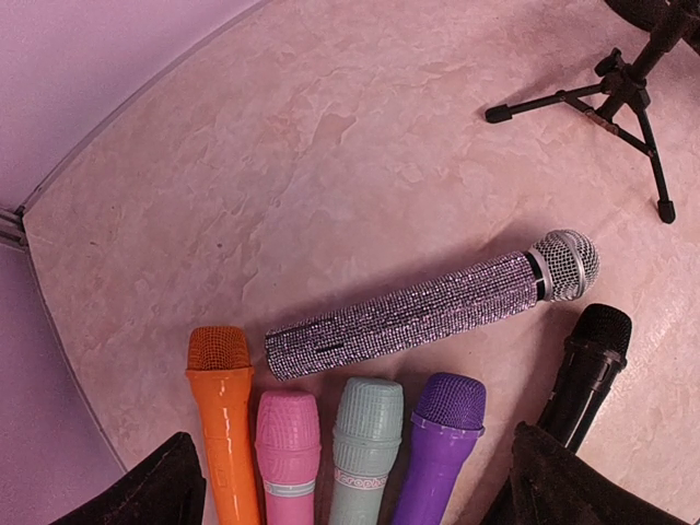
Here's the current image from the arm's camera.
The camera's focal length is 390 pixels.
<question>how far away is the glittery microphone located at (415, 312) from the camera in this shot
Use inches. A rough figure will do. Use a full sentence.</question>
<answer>The glittery microphone located at (415, 312) is at a depth of 9 inches.</answer>
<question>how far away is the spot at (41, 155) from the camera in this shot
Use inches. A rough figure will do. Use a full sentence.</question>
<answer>The spot at (41, 155) is at a depth of 13 inches.</answer>
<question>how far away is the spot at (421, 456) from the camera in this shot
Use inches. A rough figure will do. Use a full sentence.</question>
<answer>The spot at (421, 456) is at a depth of 9 inches.</answer>
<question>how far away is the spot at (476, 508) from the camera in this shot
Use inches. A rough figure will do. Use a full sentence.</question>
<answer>The spot at (476, 508) is at a depth of 9 inches.</answer>
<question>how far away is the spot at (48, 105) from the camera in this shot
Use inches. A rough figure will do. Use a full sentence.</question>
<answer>The spot at (48, 105) is at a depth of 12 inches.</answer>
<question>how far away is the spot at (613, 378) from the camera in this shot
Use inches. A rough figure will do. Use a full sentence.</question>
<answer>The spot at (613, 378) is at a depth of 8 inches.</answer>
